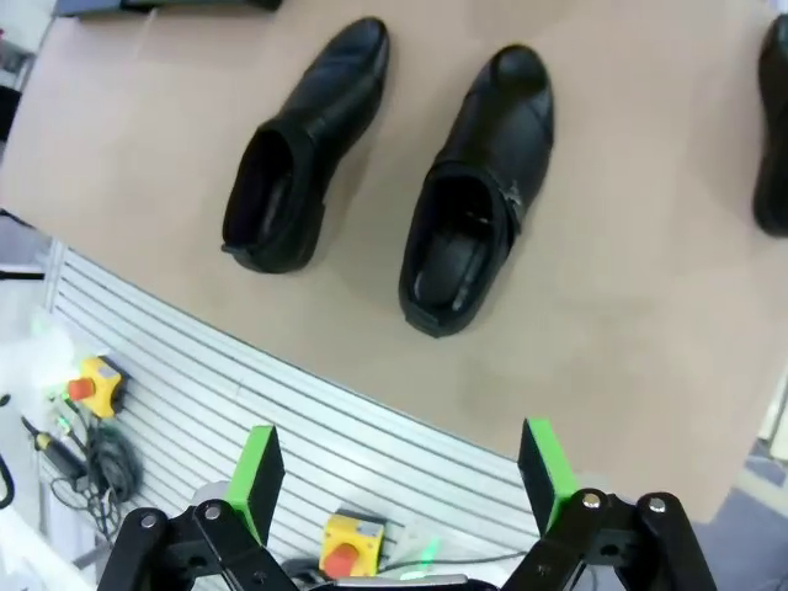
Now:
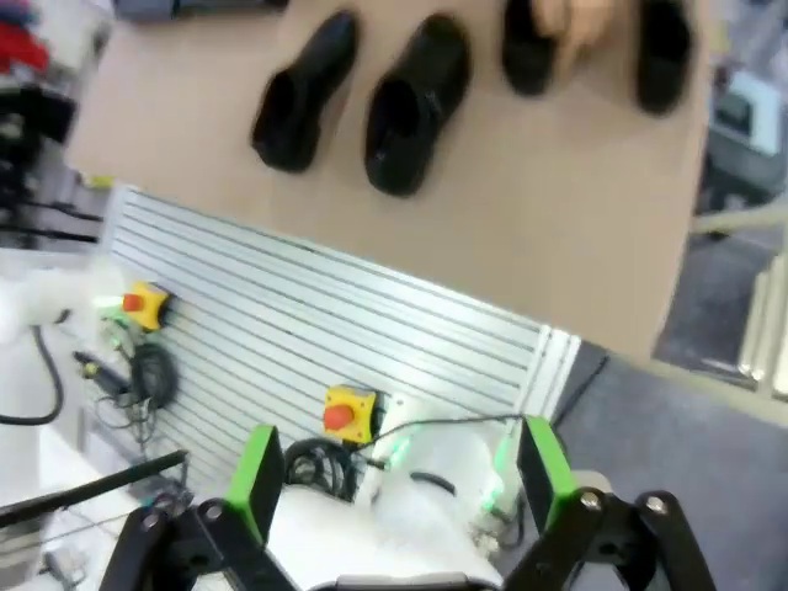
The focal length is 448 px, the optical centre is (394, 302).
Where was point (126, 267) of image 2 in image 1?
[72, 330]
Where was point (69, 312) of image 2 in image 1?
[10, 396]
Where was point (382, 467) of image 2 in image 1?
out of view
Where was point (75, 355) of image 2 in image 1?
[24, 421]
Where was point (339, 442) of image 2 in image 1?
hidden
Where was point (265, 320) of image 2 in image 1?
[243, 425]
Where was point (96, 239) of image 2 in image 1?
[40, 277]
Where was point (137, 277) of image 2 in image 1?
[86, 348]
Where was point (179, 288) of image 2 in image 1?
[135, 369]
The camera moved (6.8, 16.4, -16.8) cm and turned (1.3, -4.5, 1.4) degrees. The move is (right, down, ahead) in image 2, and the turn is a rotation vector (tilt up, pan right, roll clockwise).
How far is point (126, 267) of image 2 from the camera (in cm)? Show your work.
Same point in image 1: (72, 330)
Lens distortion: too large to triangulate
Depth ≈ 90.2 cm
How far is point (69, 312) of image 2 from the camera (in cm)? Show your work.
Same point in image 1: (10, 396)
Lens distortion: too large to triangulate
Depth ≈ 74.0 cm
